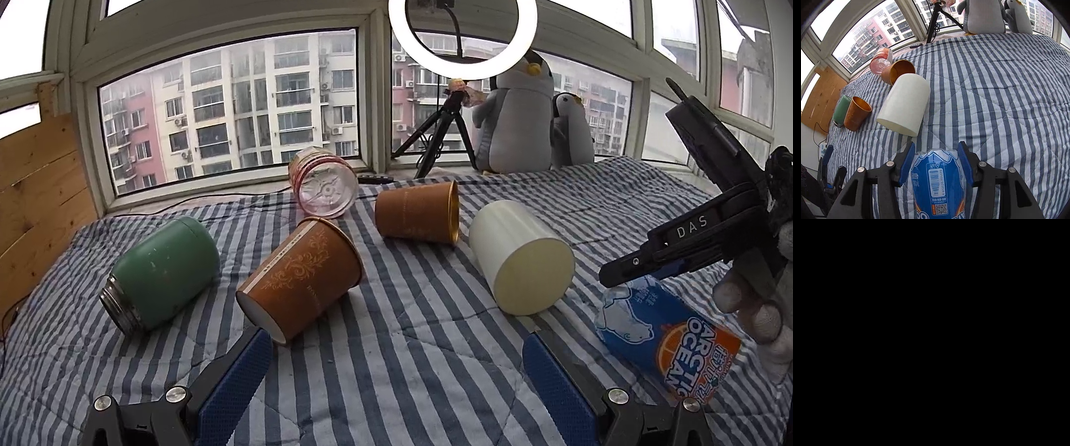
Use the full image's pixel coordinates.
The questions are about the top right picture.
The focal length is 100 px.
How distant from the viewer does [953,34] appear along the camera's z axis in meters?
0.342

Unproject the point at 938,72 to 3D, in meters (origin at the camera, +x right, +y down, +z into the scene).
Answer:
(0.007, -0.106, 0.235)

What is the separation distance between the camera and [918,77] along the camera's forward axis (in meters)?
0.166

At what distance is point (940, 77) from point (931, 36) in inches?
8.97

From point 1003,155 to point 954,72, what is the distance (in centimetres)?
19.5

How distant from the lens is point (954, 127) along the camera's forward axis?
0.168m

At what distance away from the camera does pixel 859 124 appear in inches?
9.35

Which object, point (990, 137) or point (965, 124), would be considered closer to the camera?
point (990, 137)

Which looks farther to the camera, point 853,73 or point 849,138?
point 853,73

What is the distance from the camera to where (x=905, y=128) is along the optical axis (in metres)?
0.139

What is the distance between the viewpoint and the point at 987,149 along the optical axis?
13.5 centimetres

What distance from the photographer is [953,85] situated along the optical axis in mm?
206

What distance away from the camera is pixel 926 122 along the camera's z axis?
188 mm

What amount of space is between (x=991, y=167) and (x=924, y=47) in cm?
40.0

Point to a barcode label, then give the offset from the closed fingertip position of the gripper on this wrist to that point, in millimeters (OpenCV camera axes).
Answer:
(937, 185), offset (1, 27, -47)

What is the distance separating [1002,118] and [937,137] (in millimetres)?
114

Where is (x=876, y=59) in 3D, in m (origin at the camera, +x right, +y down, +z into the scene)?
(-0.203, -0.198, 0.271)

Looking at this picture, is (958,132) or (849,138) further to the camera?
(849,138)
